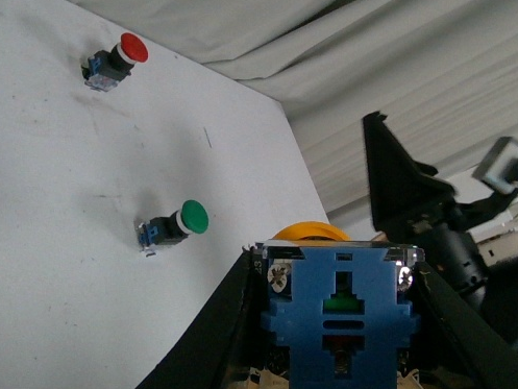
If the photo were rotated a quarter turn counterclockwise, would the red-capped button located at (133, 47) end up nearer the bottom or top?
(1) bottom
(2) top
1
Moving sideways at a steady speed, the red-capped button located at (133, 47) would exit the picture quickest by heading which way, left or right?
(1) right
(2) left
2
